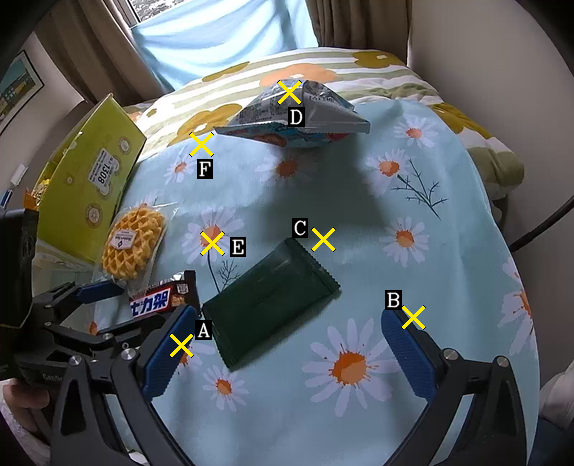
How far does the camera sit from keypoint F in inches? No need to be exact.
11 inches.
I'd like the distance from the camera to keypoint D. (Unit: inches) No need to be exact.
6 inches.
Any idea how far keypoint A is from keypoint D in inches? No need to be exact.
8 inches.
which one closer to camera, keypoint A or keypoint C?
Keypoint A.
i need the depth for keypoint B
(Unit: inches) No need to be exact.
5 inches.
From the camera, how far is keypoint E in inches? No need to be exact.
8 inches.
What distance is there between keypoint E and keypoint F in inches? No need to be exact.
7 inches.
